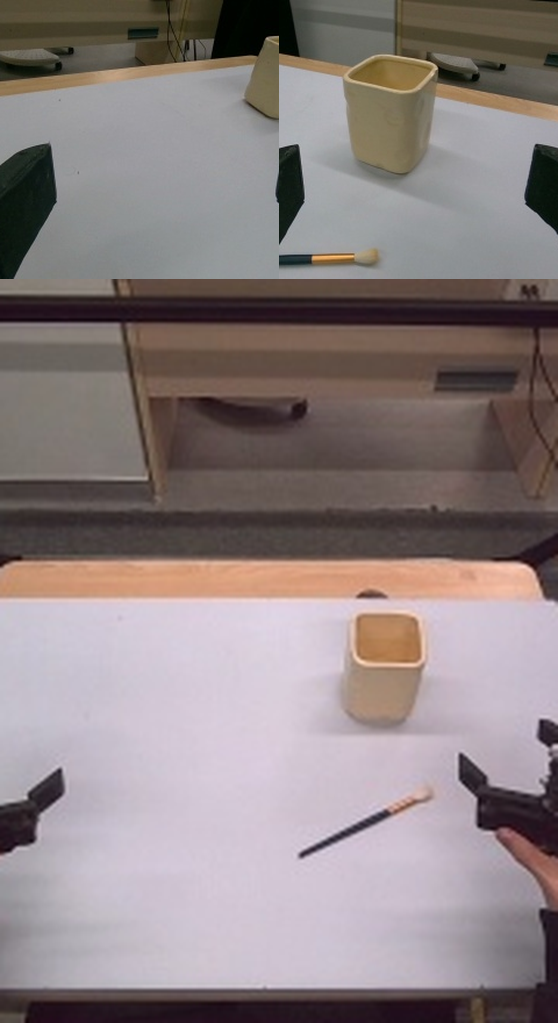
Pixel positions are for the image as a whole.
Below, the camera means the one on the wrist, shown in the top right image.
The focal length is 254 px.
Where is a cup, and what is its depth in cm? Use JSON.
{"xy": [391, 114], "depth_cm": 23.4}
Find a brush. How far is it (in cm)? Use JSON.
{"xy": [325, 257], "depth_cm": 20.6}
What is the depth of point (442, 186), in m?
0.27
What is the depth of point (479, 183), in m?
0.28
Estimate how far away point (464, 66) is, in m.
1.79
